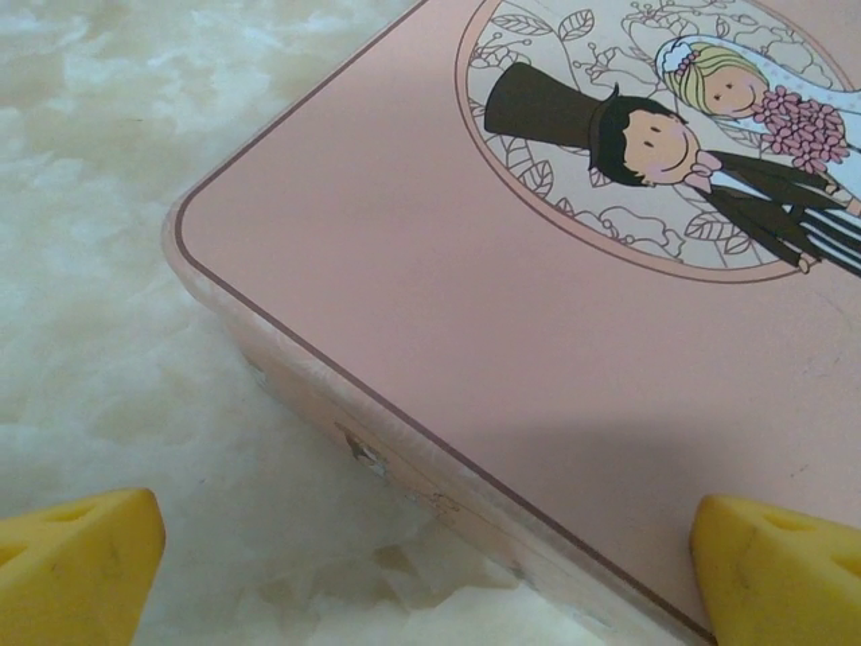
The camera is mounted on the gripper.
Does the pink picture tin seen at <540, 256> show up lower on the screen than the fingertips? No.
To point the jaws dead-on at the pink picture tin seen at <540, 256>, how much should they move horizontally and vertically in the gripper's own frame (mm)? Right 25 mm, then up 34 mm.
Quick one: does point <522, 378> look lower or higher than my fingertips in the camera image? Higher.
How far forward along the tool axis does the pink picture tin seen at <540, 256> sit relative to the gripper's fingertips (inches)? 1.8 in.
